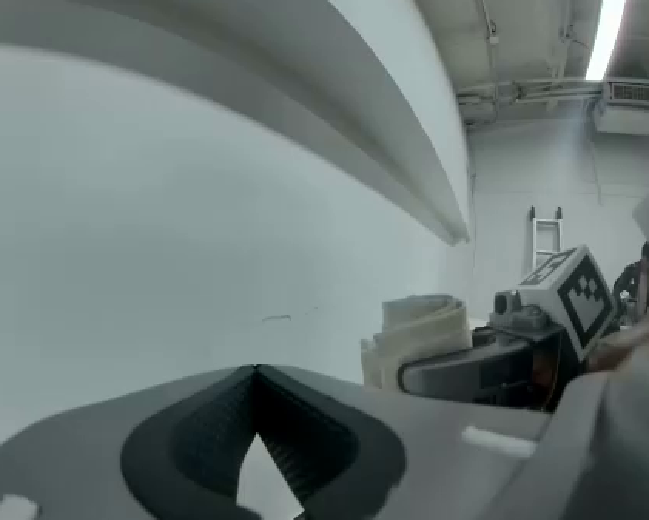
Of the spot at 224,263 and the spot at 298,105, the more distant from the viewpoint is the spot at 298,105.
The depth of the spot at 235,121 is 31.0 cm.
The spot at 77,375 lies at roughly 16.0 cm from the camera.
The spot at 176,119 appears at a camera distance of 23.4 cm.
The camera sees the spot at 198,142 at a depth of 26.6 cm.
The camera sees the spot at 68,219 at a depth of 14.7 cm.
As the crow flies, the spot at 77,375 to the spot at 235,121 is 42.5 cm.
